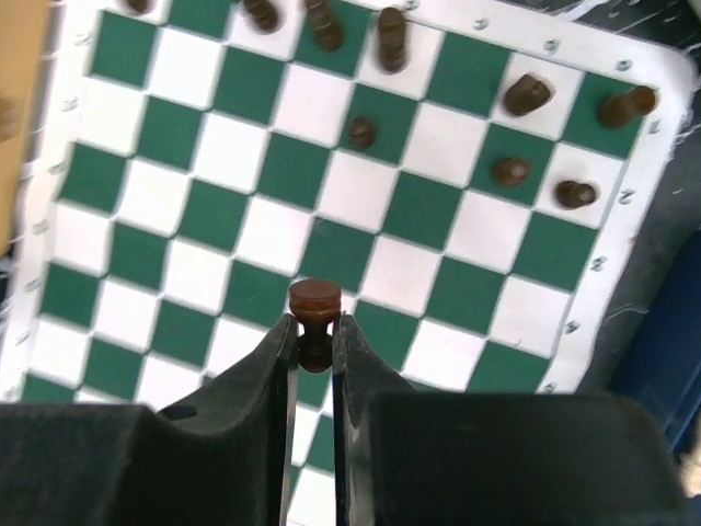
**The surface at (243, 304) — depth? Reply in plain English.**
Measured from the camera, the surface at (243, 304) is 274 millimetres away.

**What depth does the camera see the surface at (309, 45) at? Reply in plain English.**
The camera sees the surface at (309, 45) at a depth of 252 millimetres.

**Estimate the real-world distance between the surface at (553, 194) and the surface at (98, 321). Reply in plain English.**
As the crow flies, the surface at (553, 194) to the surface at (98, 321) is 272 millimetres.

